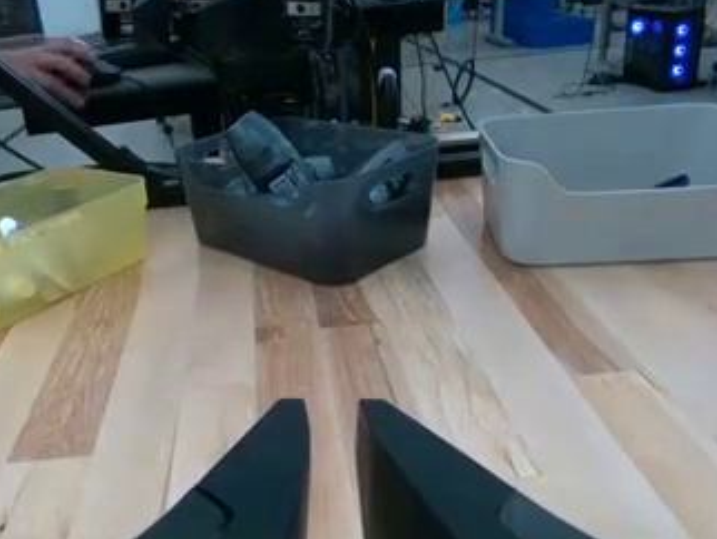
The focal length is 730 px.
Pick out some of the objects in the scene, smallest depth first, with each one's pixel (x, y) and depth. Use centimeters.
black plastic bin: [344, 230], 51.5 cm
black computer tower: [664, 43], 440.9 cm
blue plastic bin: [557, 30], 539.1 cm

